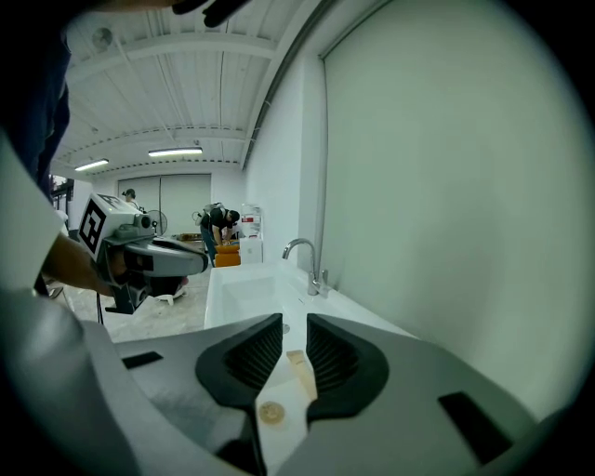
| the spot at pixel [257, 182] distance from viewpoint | 2.026 metres |
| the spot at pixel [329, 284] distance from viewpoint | 0.813 metres |
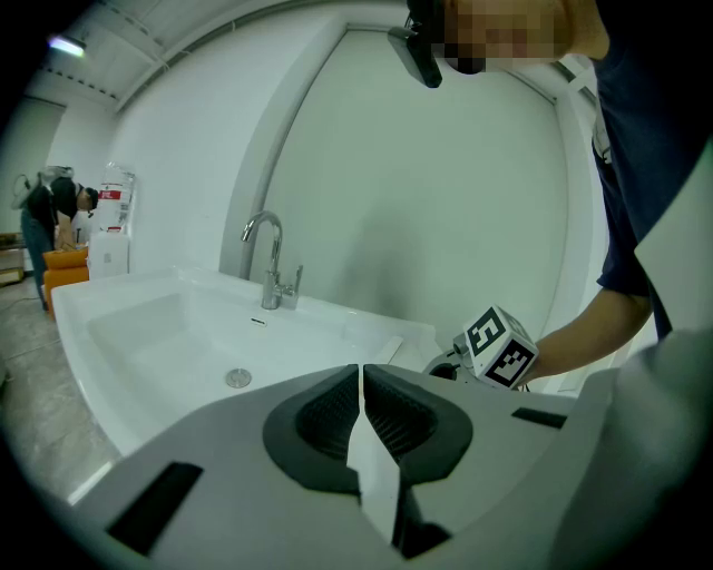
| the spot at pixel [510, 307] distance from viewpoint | 0.599 metres |
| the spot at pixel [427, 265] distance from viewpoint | 0.604 metres |
